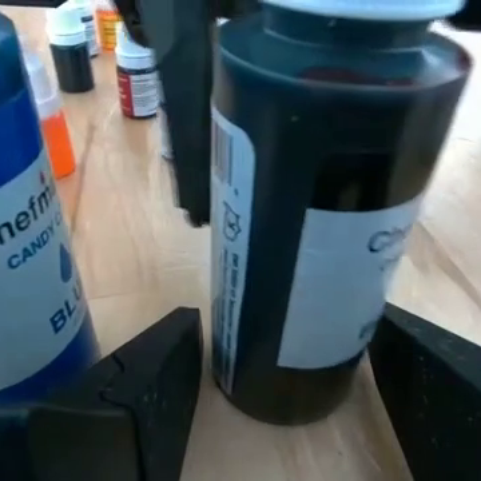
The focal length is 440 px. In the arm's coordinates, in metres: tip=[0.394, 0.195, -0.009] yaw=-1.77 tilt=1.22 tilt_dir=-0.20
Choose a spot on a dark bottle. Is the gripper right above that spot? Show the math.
Dark bottle: pixel (328, 201)
Spot straight below the gripper: (285, 326)
Error right in the picture ~ 0.000 m
Error up in the picture ~ -0.022 m (measured in the arm's xy plane; from this camera angle, the point appears above the landing spot)
Picture right, in the arm's axes = (cos(yaw), sin(yaw)) = (cos(-1.77), sin(-1.77)) = (-0.198, -0.980)
Picture up, in the arm's axes = (-sin(yaw), cos(yaw)) = (0.980, -0.198)
Move = error right * picture right + error up * picture up = 0.000 * (-0.198, -0.980) + (-0.022) * (0.980, -0.198) = (-0.022, 0.004) m
New position = tip + move = (0.394, 0.195) + (-0.022, 0.004) = (0.372, 0.199) m
Length of the move = sqrt((-0.022)**2 + 0.004**2) = 0.022 m
Lined up (within 0.02 m)? 0.022 >= 0.02, so no
